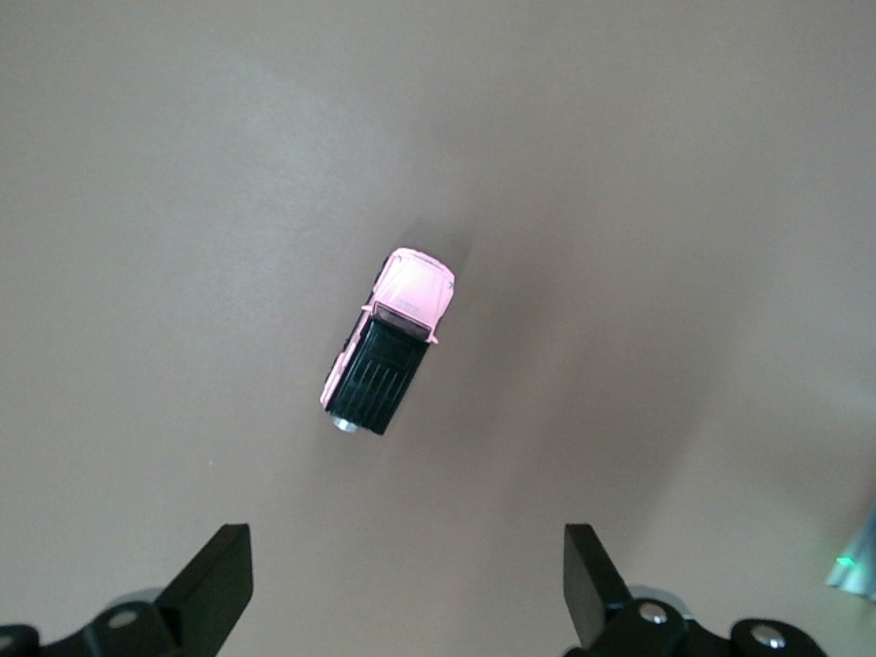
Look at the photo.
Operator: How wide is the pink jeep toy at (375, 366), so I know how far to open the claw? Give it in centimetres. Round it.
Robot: 5 centimetres or so.
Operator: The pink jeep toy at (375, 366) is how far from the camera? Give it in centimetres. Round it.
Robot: Roughly 35 centimetres.
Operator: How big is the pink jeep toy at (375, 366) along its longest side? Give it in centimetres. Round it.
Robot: About 13 centimetres, I think.
